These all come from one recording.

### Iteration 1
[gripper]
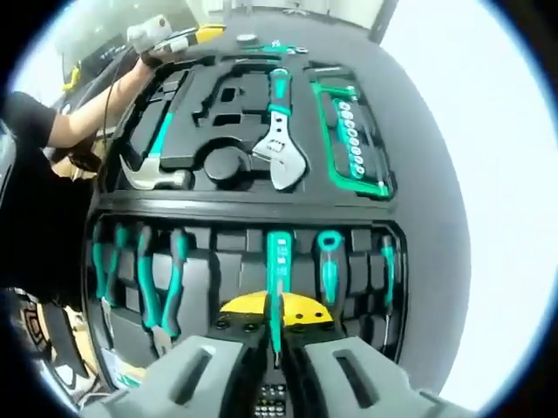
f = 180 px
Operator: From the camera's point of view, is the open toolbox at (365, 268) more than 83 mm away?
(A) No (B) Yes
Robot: (B) Yes
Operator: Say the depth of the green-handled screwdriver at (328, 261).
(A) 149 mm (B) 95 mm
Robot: (A) 149 mm
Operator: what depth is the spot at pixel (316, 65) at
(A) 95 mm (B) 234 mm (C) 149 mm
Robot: (B) 234 mm
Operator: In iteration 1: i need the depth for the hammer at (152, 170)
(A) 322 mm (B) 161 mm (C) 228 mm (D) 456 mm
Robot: (B) 161 mm

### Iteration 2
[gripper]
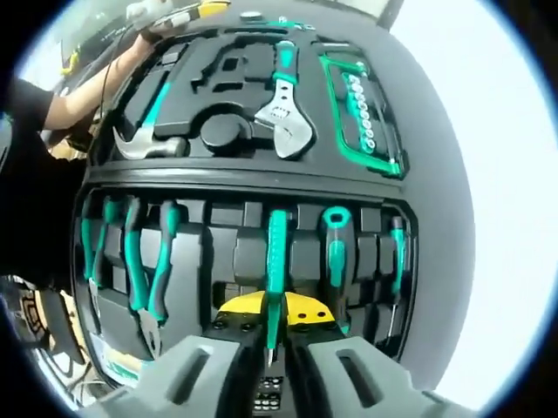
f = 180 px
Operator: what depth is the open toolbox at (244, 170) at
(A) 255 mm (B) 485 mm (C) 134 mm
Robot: (C) 134 mm

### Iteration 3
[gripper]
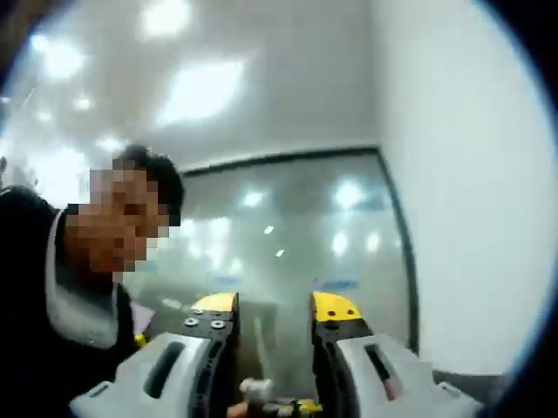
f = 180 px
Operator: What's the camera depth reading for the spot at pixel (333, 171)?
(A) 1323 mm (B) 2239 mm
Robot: (A) 1323 mm
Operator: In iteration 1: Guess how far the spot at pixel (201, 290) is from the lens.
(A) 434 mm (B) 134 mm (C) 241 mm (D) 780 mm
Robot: (B) 134 mm
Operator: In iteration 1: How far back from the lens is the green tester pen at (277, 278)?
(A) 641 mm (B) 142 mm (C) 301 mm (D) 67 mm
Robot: (B) 142 mm
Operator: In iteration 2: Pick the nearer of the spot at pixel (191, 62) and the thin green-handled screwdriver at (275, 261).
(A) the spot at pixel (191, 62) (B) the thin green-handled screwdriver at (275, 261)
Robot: (B) the thin green-handled screwdriver at (275, 261)
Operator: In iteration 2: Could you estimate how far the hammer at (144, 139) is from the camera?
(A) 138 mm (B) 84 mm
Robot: (A) 138 mm
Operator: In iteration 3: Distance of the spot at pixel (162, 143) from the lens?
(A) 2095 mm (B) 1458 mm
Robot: (B) 1458 mm
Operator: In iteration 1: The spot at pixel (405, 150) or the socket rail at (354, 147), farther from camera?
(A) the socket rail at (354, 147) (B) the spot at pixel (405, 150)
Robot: (B) the spot at pixel (405, 150)
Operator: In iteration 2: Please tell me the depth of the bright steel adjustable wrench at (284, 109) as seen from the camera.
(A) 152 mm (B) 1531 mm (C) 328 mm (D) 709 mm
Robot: (A) 152 mm
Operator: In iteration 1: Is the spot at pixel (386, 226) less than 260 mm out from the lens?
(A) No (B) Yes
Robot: (B) Yes
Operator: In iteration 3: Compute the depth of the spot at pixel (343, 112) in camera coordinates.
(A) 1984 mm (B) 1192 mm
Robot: (B) 1192 mm
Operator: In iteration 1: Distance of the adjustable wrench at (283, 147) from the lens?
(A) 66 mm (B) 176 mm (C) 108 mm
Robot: (B) 176 mm
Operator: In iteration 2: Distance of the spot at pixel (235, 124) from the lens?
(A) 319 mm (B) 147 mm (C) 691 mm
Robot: (B) 147 mm
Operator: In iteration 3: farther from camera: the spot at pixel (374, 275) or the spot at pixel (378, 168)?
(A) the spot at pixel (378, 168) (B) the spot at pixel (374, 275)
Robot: (A) the spot at pixel (378, 168)
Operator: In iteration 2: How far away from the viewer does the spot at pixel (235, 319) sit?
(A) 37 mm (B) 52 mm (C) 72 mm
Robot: (C) 72 mm
